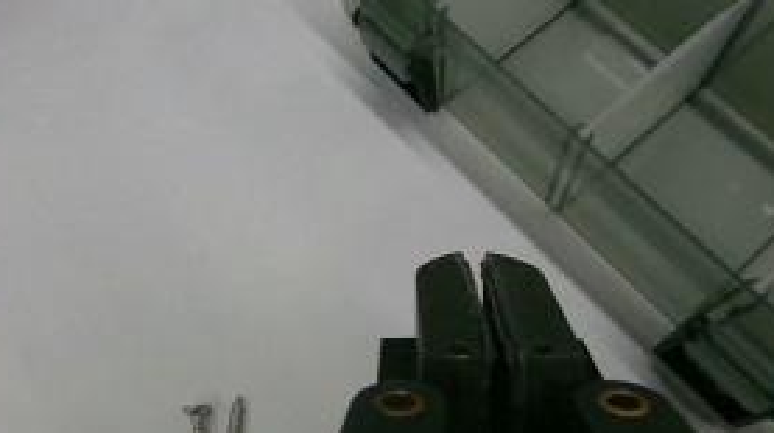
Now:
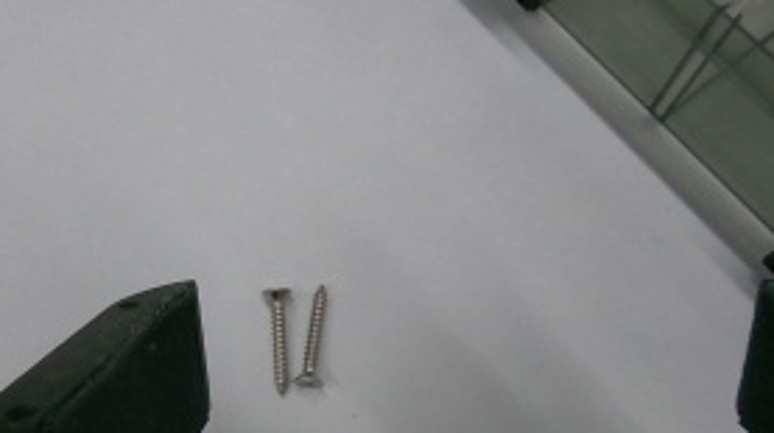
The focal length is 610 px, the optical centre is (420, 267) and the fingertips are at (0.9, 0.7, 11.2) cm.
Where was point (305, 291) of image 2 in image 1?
[224, 403]
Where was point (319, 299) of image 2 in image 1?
[236, 411]
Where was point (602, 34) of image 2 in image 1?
[491, 133]
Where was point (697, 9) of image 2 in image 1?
[554, 129]
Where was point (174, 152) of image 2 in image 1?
[104, 277]
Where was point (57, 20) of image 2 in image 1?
[2, 157]
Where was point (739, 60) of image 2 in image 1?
[594, 179]
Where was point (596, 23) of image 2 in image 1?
[484, 124]
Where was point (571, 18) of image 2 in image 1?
[466, 115]
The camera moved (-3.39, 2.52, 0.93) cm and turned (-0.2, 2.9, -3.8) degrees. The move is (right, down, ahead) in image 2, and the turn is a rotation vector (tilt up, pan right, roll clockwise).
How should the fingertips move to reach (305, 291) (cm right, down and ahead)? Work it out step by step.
Match in image 1: (224, 403)
Lens distortion: small
Without the rotation = (224, 403) rotated by (0.2, -2.9, 3.8) degrees = (181, 389)
Parallax in x = 181 - 305 = -124 px
Pixels from centre = 181 - 420 = -239 px
Depth = (focal length × move right - pixels from centre × move ahead) / parallax = (610 × (-3.39) - (-239) × 0.93) / (-124) = (-2067.9 - (-222.27)) / (-124) = -1845.63 / (-124) = 14.9 cm
Right of the camera = (x - centre x) × depth / focal length = (305 - 420) × 14.9 / 610 = -2.8 cm
Down from the camera = (y - centre y) × depth / focal length = (291 - 267) × 14.9 / 610 = 0.6 cm
Offset = (right, down, depth) - fingertips = (-2.8, 0.6, 14.9) - (0.9, 0.7, 11.2) = (-3.7, -0.1, 3.7) cm
If I closed now, would that point be between the fingertips? no
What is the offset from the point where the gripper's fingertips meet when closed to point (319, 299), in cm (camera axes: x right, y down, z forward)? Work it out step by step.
Match in image 1: (236, 411)
Lens distortion: small
Without the rotation = (236, 411) rotated by (0.2, -2.9, 3.8) degrees = (193, 397)
Parallax in x = 193 - 319 = -126 px
Pixels from centre = 193 - 420 = -227 px
Depth = (focal length × move right - pixels from centre × move ahead) / parallax = (610 × (-3.39) - (-227) × 0.93) / (-126) = (-2067.9 - (-211.11)) / (-126) = -1856.79 / (-126) = 14.7 cm
Right of the camera = (x - centre x) × depth / focal length = (319 - 420) × 14.7 / 610 = -2.4 cm
Down from the camera = (y - centre y) × depth / focal length = (299 - 267) × 14.7 / 610 = 0.8 cm
Offset = (right, down, depth) - fingertips = (-2.4, 0.8, 14.7) - (0.9, 0.7, 11.2) = (-3.3, 0.1, 3.5) cm
If I closed now, would that point be between the fingertips? no
